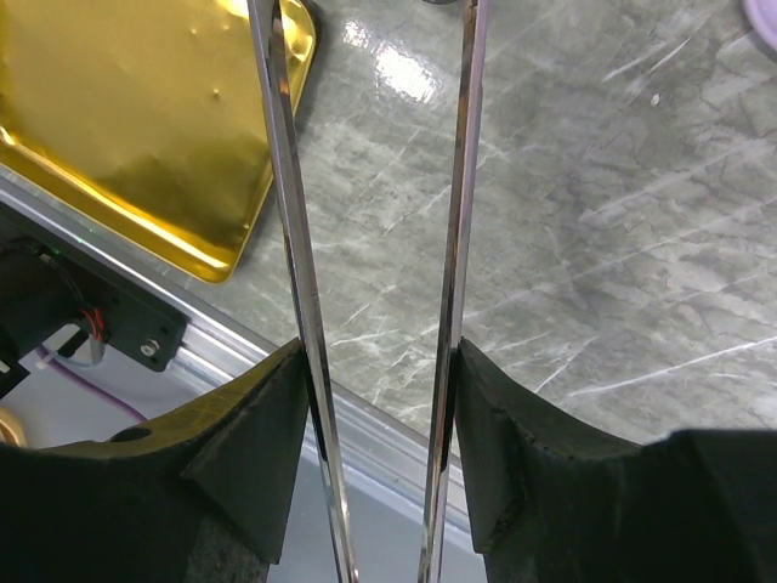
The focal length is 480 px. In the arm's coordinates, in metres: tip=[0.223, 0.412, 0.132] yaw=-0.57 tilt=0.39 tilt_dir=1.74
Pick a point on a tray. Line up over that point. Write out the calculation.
Tray: at (130, 100)
Going straight down, the gripper lands at: (449, 202)
Offset right in the picture ≈ -0.176 m
Offset up in the picture ≈ 0.041 m
Picture right, in the arm's axes = (cos(yaw), sin(yaw)) = (cos(-0.57), sin(-0.57)) = (0.842, -0.540)
Picture up, in the arm's axes = (-sin(yaw), cos(yaw)) = (0.540, 0.842)
Move = offset right × picture right + offset up × picture up = -0.176 × (0.842, -0.540) + 0.041 × (0.540, 0.842) = (-0.126, 0.130) m
Goal = tip + move = (0.223, 0.412) + (-0.126, 0.130) = (0.097, 0.542) m
Length of the move = √((-0.126)² + 0.130²) = 0.181 m
Lined up before the move (within 0.02 m)? 0.181 ≥ 0.02, so no
